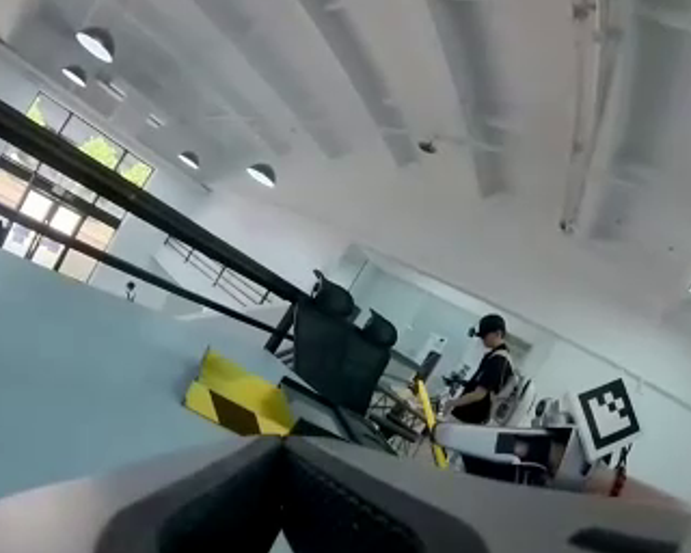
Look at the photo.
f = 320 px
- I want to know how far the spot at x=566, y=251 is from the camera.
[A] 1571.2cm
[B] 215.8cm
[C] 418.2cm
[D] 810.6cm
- [C] 418.2cm
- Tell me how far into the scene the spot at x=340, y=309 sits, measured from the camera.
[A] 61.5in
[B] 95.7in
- [A] 61.5in
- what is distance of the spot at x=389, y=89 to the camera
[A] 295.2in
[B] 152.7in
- [B] 152.7in
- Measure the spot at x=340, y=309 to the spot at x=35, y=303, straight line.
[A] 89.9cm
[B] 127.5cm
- [B] 127.5cm
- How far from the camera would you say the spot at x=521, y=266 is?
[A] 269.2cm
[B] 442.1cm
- [B] 442.1cm
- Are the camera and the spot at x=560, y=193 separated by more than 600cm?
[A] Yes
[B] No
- [B] No
